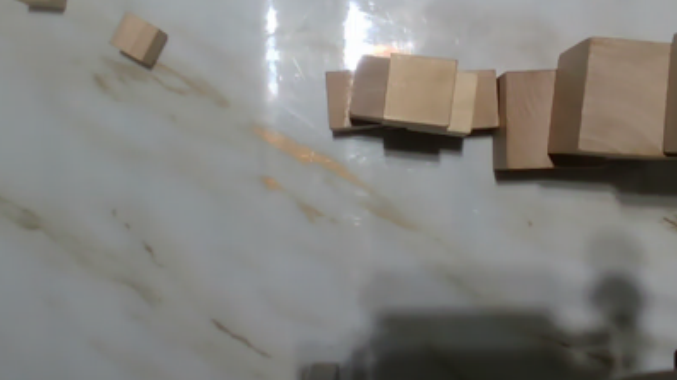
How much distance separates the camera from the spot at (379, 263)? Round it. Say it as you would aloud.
Forty-three centimetres

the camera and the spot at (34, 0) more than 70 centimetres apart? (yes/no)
No

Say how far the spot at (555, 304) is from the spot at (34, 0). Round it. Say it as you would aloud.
Thirty-three centimetres

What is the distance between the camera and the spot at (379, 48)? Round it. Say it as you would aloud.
Forty-two centimetres

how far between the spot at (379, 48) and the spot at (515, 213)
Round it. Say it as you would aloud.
Twelve centimetres

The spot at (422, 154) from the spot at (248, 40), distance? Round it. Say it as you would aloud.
Eleven centimetres

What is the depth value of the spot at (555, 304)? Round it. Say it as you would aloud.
Forty-two centimetres

